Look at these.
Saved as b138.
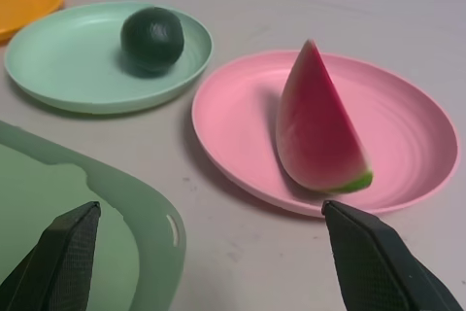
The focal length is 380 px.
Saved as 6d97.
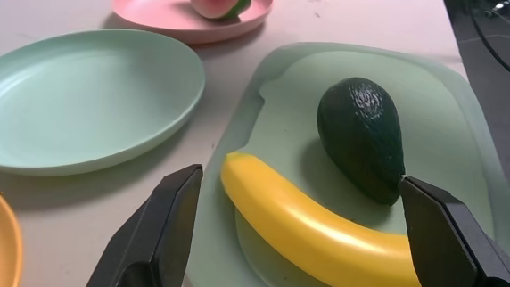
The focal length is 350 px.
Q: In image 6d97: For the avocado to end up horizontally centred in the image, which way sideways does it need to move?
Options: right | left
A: left
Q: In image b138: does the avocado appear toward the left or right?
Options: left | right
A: left
